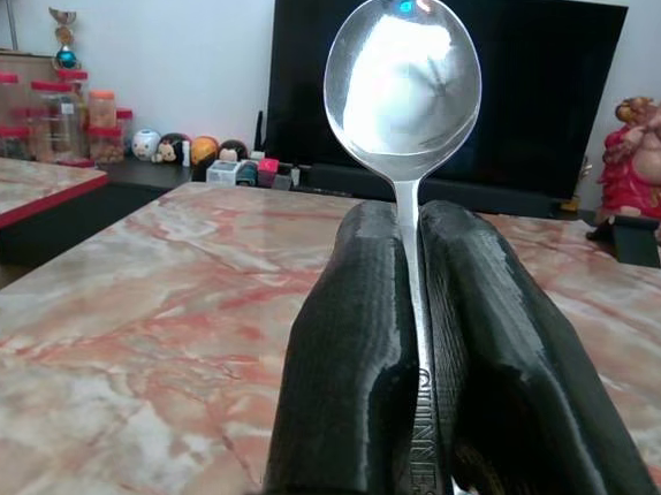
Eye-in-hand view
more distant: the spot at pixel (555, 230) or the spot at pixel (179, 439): spot at pixel (555, 230)
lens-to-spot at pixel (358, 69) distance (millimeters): 118
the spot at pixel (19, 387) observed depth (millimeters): 328
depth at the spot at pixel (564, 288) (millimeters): 585
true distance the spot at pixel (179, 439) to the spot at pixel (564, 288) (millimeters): 493
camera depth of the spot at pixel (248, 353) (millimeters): 389
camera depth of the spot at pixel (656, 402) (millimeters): 378
